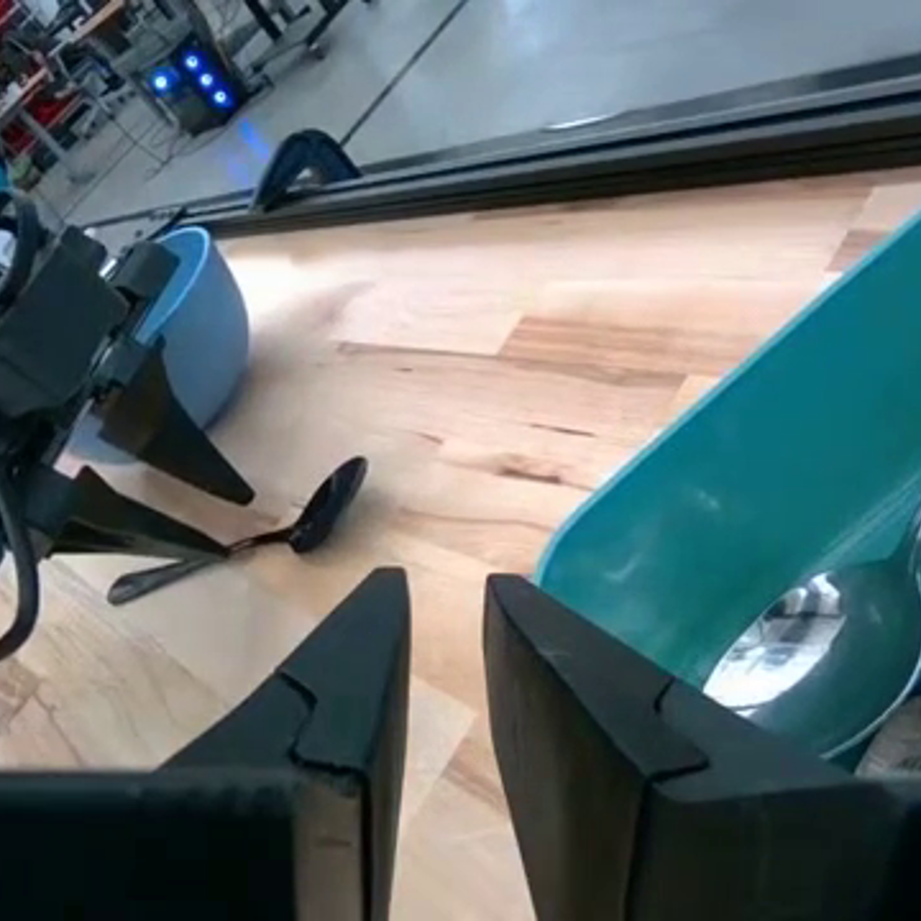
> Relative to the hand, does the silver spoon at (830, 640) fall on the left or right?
Right
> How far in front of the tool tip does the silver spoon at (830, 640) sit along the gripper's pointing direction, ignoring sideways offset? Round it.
~0.05 m
